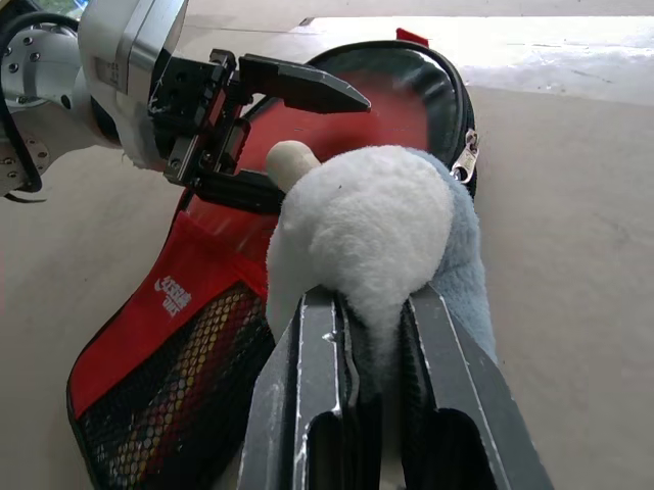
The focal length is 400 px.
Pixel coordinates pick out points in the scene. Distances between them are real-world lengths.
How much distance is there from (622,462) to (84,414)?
0.730 ft

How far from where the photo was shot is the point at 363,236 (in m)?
0.077

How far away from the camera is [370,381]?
70mm

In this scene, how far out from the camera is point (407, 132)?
0.193 m

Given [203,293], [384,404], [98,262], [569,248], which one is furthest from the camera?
[98,262]

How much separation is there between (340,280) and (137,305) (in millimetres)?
181

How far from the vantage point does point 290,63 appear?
197mm

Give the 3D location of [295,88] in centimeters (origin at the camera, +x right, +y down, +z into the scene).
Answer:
(-1.3, -8.0, 20.3)

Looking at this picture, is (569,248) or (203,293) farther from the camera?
(203,293)

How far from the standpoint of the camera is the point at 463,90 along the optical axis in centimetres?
19.1

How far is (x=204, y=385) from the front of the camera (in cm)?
17.6

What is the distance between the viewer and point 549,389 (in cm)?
13.0

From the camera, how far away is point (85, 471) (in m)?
0.206

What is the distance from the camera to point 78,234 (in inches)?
11.97

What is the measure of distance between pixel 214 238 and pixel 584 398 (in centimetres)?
17.2

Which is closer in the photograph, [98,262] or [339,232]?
[339,232]

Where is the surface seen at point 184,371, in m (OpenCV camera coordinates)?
(-0.063, 0.057, 0.183)

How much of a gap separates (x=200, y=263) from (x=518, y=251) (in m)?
0.150

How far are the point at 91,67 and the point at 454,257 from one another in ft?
0.562

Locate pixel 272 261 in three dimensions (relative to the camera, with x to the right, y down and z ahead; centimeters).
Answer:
(-1.2, 0.4, 10.0)

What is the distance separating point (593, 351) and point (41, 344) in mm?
308

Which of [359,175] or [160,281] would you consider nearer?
[359,175]

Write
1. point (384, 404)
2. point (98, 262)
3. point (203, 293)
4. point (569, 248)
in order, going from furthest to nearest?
1. point (98, 262)
2. point (203, 293)
3. point (569, 248)
4. point (384, 404)
